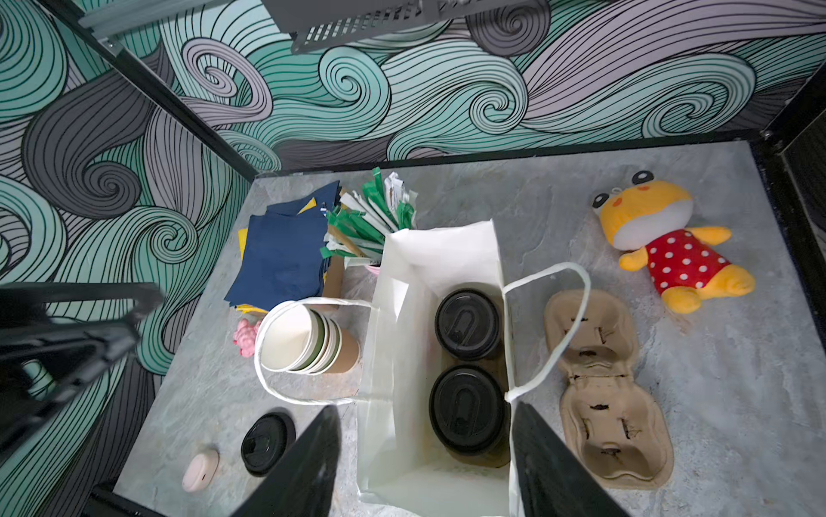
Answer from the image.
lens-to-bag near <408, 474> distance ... 0.278 metres.
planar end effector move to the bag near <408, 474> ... 0.014 metres to the left, then 0.214 metres down.
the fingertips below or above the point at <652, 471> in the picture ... Above.
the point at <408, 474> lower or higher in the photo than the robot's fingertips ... Lower.
